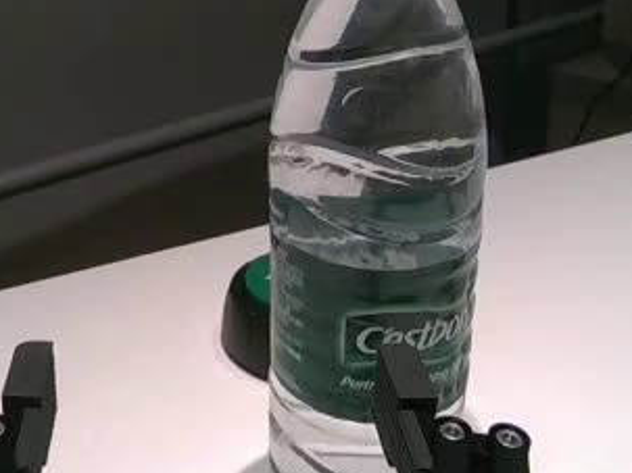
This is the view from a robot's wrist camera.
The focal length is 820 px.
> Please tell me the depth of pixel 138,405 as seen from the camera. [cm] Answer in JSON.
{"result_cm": 37.1}
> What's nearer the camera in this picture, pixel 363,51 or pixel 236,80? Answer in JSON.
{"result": "pixel 363,51"}
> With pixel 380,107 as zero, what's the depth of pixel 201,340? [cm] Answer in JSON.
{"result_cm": 20.4}
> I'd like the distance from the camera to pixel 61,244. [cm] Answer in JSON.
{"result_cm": 92.7}
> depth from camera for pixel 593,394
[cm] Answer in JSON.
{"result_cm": 38.8}
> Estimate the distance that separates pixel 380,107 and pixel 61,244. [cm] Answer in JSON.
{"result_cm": 78.1}
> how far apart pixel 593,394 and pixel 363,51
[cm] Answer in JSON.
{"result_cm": 23.7}
